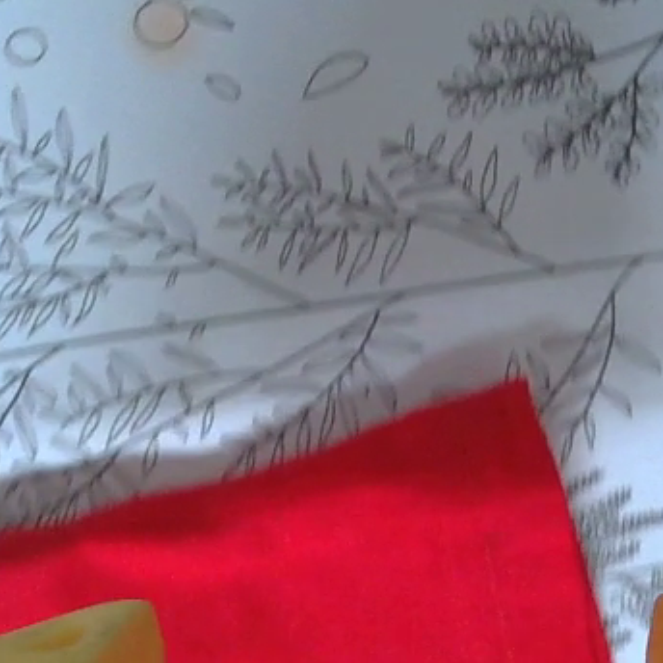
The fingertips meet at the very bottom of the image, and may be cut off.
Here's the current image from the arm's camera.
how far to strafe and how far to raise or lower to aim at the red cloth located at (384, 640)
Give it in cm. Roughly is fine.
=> 0 left, 3 down
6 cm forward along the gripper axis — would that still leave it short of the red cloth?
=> No.
